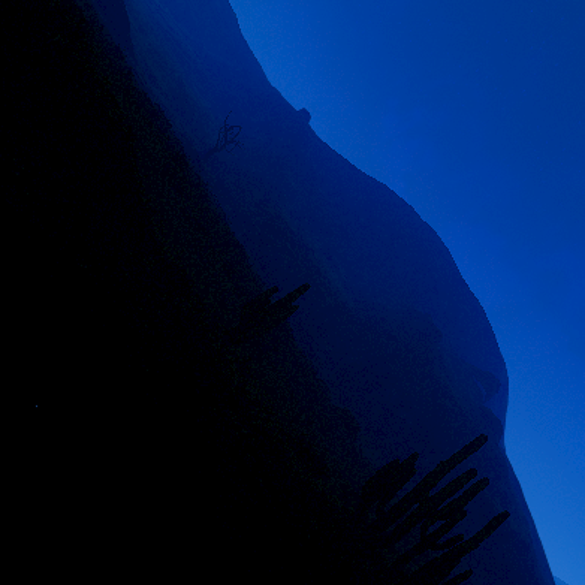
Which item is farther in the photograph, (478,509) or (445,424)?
(445,424)

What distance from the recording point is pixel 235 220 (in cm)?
5631

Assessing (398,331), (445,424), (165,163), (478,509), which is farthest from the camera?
(398,331)

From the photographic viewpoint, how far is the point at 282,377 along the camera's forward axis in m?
27.6

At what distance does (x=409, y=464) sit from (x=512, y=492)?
164 feet

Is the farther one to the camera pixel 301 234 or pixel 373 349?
pixel 301 234

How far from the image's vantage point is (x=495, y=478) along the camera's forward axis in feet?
177

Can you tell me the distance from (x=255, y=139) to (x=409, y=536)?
6519 cm

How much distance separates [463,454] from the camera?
17.0 metres

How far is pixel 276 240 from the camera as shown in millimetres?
56506

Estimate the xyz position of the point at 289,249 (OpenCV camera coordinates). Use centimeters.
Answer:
(-38, -491, 5818)

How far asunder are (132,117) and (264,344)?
13450 mm

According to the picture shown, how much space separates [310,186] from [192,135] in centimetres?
2324

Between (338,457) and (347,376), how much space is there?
68.4 ft

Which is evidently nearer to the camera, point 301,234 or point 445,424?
point 445,424

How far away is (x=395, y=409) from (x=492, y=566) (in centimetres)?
1621

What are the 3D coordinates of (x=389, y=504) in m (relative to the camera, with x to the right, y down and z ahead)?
(6.12, 13.38, 29.02)

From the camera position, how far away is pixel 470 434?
55205 millimetres

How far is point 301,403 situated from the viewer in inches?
1109

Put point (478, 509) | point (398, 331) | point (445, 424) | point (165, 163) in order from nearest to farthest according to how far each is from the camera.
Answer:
1. point (165, 163)
2. point (478, 509)
3. point (445, 424)
4. point (398, 331)

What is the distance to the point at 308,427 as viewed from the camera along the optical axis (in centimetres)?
2679

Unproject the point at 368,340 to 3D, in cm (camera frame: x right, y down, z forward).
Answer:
(903, 589, 5692)

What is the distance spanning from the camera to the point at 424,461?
45.8 m
